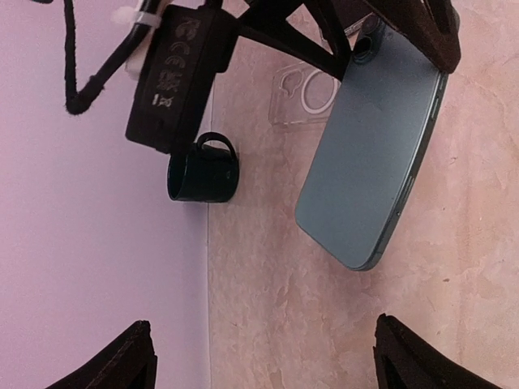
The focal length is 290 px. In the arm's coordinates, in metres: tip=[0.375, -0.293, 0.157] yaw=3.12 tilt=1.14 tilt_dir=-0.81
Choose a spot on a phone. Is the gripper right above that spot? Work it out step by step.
Phone: at (377, 133)
Going straight down, the gripper lands at: (435, 288)
Offset right in the picture ≈ 0.018 m, after correcting for the viewing angle (in raw pixels, the point is left of the landing spot)
Offset up in the picture ≈ 0.086 m
Picture right, in the arm's axes = (cos(yaw), sin(yaw)) = (cos(3.12), sin(3.12)) = (-1.000, 0.022)
Picture up, in the arm's axes = (-sin(yaw), cos(yaw)) = (-0.022, -1.000)
Move = offset right × picture right + offset up × picture up = 0.018 × (-1.000, 0.022) + 0.086 × (-0.022, -1.000) = (-0.020, -0.086) m
Goal = tip + move = (0.375, -0.293) + (-0.020, -0.086) = (0.355, -0.379) m
Length of the move = √((-0.020)² + (-0.086)²) = 0.088 m
Lined up (within 0.02 m)? 0.088 ≥ 0.02, so no
